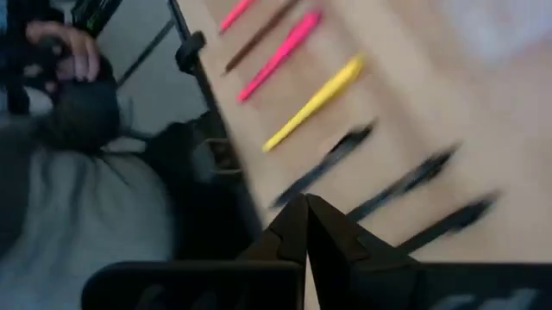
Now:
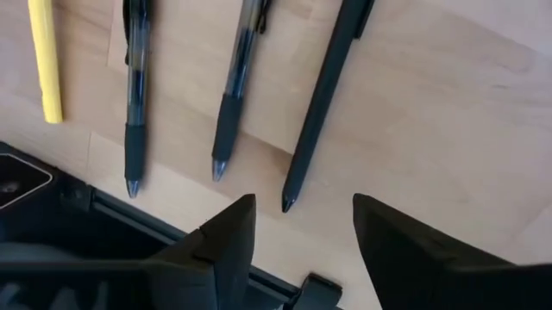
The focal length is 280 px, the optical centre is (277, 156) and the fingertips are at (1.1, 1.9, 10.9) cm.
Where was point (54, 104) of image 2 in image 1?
[274, 143]
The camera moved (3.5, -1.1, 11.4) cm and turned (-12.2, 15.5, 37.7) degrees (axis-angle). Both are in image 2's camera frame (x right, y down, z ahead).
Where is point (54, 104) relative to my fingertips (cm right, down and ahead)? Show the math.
Match in image 1: (274, 143)
Lens distortion: small
Corrected for the turn = (274, 143) rotated by (12.2, -15.5, -37.7) degrees = (172, 114)
Disparity in x = 172 - 54 = 118 px
Pixels from centre = 172 - 277 = -105 px
Depth = (focal length · move right - pixels from centre · move ahead) / disparity = (280 · 3.5 - (-105) · 11.4) / 118 = (980 - (-1197)) / 118 = 2177 / 118 = 18.4 cm
Right of the camera ≈ -14.8 cm
Down from the camera ≈ -3.5 cm
From the fingertips = (right, down, depth) - fingertips = (-14.8, -3.5, 18.4) - (1.1, 1.9, 10.9) = (-15.9, -5.4, 7.5) cm
Between the fingers? no
